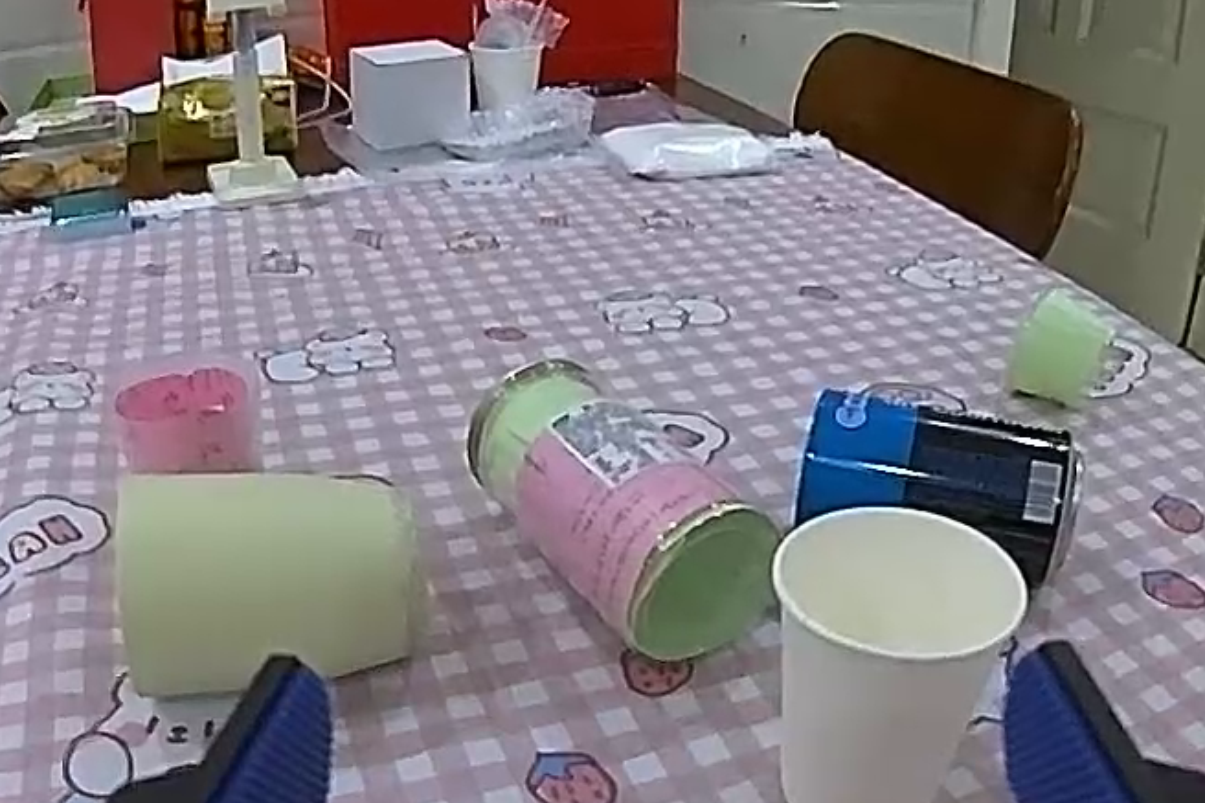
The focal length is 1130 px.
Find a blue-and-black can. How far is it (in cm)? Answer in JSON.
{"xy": [871, 449], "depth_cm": 44.6}
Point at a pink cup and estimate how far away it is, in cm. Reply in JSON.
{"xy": [188, 416], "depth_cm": 42.3}
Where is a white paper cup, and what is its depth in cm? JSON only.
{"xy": [902, 607], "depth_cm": 34.9}
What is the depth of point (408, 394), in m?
0.593
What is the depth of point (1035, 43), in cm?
250.0
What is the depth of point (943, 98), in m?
1.154
